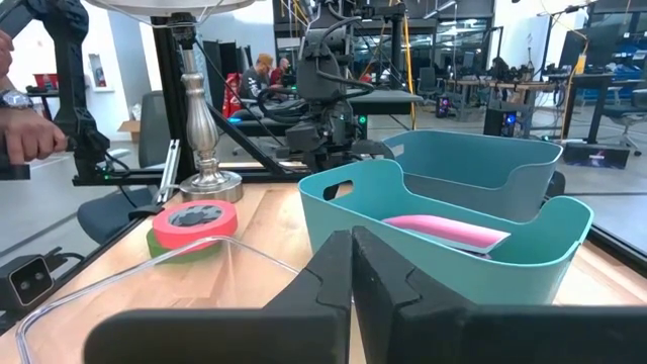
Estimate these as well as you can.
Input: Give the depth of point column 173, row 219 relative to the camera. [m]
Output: I'd estimate 0.477 m.
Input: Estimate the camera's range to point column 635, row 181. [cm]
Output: Its depth is about 306.8 cm.
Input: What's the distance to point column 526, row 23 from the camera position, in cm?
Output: Looks like 476.9 cm.
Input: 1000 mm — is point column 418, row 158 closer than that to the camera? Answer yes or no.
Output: yes
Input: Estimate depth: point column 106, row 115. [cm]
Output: Depth: 504.6 cm.
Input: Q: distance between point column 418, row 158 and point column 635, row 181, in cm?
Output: Approximately 364.6 cm.
